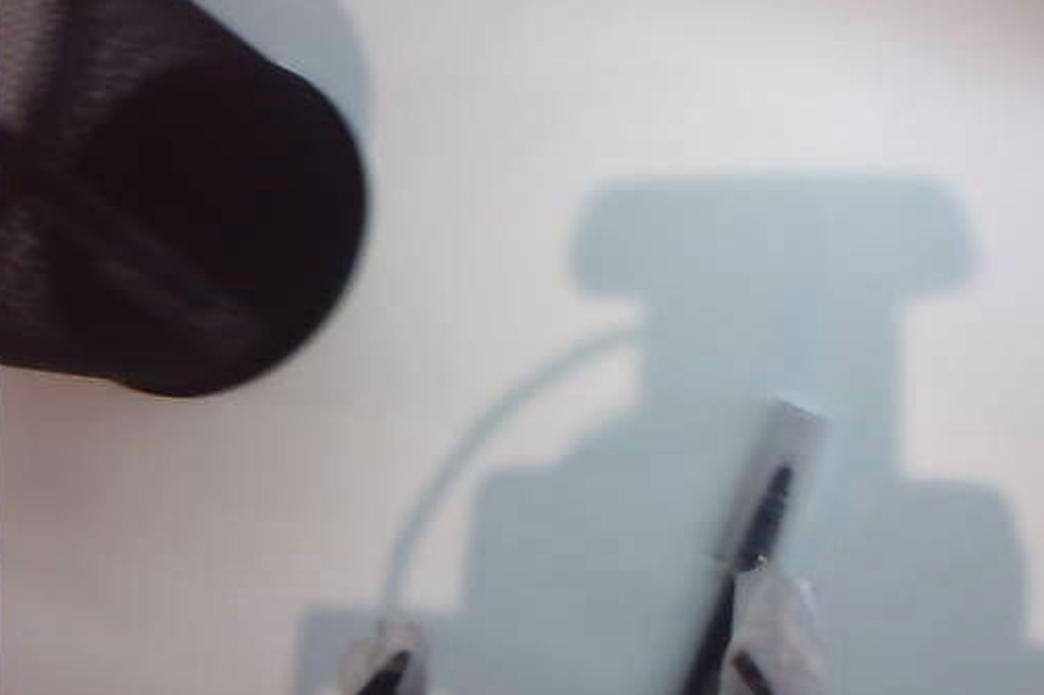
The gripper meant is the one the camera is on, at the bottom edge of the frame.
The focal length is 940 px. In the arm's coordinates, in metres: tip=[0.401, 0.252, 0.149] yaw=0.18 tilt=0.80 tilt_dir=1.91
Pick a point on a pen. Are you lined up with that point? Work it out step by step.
Pen: at (703, 665)
Going straight down, the gripper lands at: (704, 600)
Gap right in the picture ~ 0.000 m
Gap up in the picture ~ -0.012 m
Picture right, in the arm's axes = (cos(yaw), sin(yaw)) = (cos(0.18), sin(0.18)) = (0.984, 0.179)
Picture up, in the arm's axes = (-sin(yaw), cos(yaw)) = (-0.179, 0.984)
Move = gap right * picture right + gap up * picture up = 0.000 * (0.984, 0.179) + (-0.012) * (-0.179, 0.984) = (0.002, -0.012) m
Target = tip + move = (0.401, 0.252) + (0.002, -0.012) = (0.403, 0.240) m
Length of the move = sqrt(0.002**2 + (-0.012)**2) = 0.012 m
Lined up (within 0.02 m)? 0.012 < 0.02, so yes
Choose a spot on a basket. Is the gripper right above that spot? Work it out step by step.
Basket: at (156, 205)
Going straight down, the gripper lands at: (704, 600)
Gap right in the picture ~ -0.085 m
Gap up in the picture ~ 0.066 m
Picture right, in the arm's axes = (cos(yaw), sin(yaw)) = (cos(0.18), sin(0.18)) = (0.984, 0.179)
Picture up, in the arm's axes = (-sin(yaw), cos(yaw)) = (-0.179, 0.984)
Move = gap right * picture right + gap up * picture up = -0.085 * (0.984, 0.179) + 0.066 * (-0.179, 0.984) = (-0.095, 0.050) m
Target = tip + move = (0.401, 0.252) + (-0.095, 0.050) = (0.306, 0.302) m
Length of the move = sqrt((-0.095)**2 + 0.050**2) = 0.107 m
Lined up (within 0.02 m)? 0.107 >= 0.02, so no
